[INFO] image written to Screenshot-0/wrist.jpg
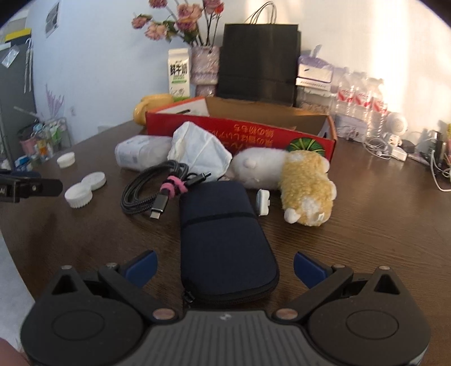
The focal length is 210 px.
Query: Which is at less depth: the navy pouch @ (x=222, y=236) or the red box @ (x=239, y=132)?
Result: The navy pouch.
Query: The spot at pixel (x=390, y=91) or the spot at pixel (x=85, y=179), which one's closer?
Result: The spot at pixel (x=85, y=179).
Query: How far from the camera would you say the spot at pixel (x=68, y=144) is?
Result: About 146.3 cm.
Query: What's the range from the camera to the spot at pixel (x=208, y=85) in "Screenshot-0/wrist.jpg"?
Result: About 65.8 cm.
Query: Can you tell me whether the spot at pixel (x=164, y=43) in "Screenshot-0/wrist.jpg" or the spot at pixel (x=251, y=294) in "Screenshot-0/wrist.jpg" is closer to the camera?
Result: The spot at pixel (x=251, y=294) in "Screenshot-0/wrist.jpg".
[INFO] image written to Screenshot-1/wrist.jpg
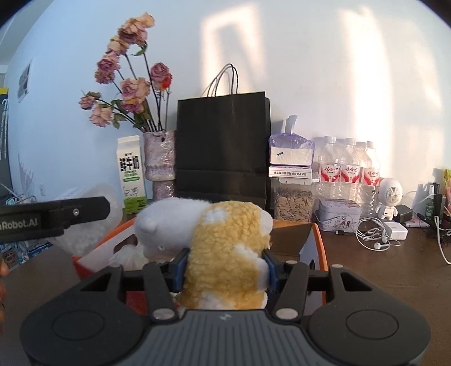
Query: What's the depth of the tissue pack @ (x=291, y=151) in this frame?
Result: About 44.6 cm.
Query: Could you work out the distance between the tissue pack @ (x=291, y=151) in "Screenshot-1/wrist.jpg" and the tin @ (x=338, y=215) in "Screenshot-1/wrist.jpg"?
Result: About 18.8 cm.
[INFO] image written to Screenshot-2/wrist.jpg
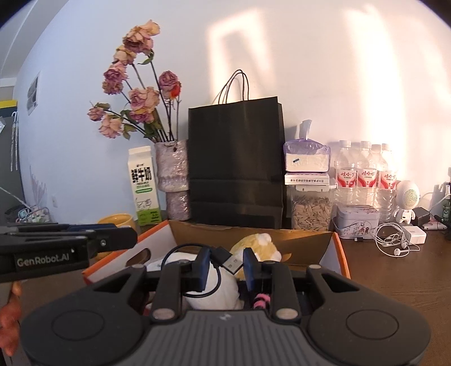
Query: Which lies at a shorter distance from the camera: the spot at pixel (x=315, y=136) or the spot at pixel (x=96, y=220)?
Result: The spot at pixel (x=315, y=136).
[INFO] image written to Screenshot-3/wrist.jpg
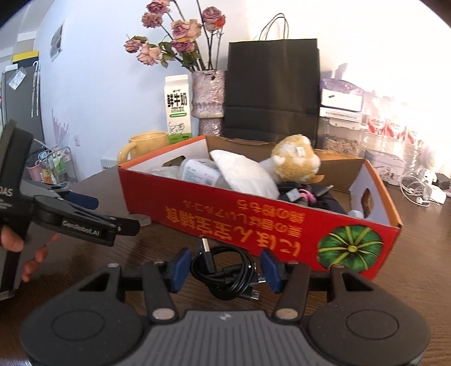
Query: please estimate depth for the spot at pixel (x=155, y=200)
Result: About 24.2 cm.
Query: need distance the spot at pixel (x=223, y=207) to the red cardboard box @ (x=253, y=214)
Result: About 3.1 cm.
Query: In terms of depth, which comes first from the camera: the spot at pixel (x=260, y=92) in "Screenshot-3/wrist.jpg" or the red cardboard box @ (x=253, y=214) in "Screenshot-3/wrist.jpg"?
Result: The red cardboard box @ (x=253, y=214) in "Screenshot-3/wrist.jpg".
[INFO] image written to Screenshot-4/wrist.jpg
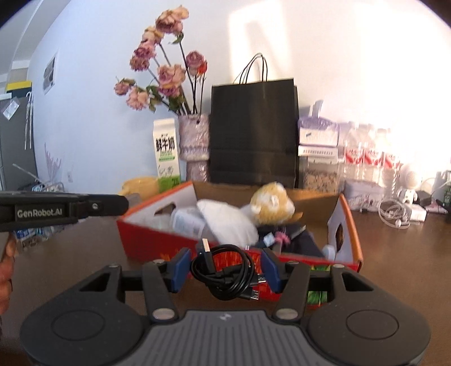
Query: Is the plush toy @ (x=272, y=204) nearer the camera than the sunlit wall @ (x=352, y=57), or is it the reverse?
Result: The plush toy.
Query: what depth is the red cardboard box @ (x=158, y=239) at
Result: About 25.6 cm.
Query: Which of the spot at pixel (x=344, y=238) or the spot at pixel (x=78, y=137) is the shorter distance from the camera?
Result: The spot at pixel (x=344, y=238).
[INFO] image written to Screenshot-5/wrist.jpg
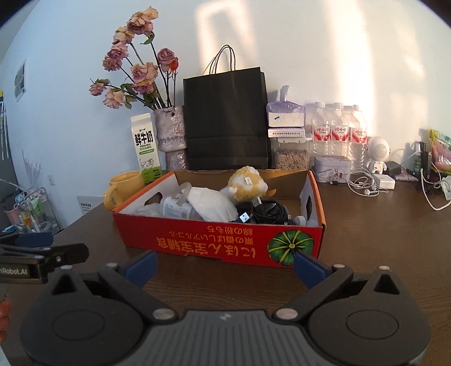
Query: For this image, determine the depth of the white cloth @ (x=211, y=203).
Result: About 35.3 cm.
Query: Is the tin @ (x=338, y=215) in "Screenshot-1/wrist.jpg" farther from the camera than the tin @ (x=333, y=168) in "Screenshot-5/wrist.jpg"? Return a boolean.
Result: False
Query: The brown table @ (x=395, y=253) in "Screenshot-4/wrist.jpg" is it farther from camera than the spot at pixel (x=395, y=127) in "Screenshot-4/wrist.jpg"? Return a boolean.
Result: False
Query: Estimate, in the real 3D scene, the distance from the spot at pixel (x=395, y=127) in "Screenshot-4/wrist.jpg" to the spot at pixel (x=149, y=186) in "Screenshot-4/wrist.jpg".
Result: About 71.8 cm.
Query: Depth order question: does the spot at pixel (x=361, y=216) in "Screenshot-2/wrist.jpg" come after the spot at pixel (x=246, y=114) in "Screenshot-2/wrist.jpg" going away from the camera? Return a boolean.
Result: False
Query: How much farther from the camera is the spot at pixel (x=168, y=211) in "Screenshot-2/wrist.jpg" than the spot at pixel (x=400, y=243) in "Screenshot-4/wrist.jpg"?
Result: 34.4 cm.
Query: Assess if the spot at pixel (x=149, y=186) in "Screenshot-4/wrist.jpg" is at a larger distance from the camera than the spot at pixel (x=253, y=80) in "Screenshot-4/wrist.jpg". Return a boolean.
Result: False
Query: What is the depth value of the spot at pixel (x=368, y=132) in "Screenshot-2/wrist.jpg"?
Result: About 45.9 cm.
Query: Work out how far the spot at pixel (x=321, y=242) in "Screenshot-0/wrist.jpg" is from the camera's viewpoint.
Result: About 19.8 cm.
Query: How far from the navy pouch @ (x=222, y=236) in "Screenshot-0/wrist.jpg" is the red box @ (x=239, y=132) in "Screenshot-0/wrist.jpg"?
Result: About 18.8 cm.
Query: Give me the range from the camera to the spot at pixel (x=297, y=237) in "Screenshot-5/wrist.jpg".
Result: About 24.2 cm.
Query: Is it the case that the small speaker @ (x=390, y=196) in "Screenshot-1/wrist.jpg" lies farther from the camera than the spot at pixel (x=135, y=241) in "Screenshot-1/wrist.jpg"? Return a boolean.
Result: True
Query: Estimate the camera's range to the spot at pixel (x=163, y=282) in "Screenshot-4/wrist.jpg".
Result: About 7.4 cm.
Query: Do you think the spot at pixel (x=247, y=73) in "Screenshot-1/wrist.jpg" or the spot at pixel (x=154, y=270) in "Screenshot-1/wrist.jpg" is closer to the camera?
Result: The spot at pixel (x=154, y=270) in "Screenshot-1/wrist.jpg".
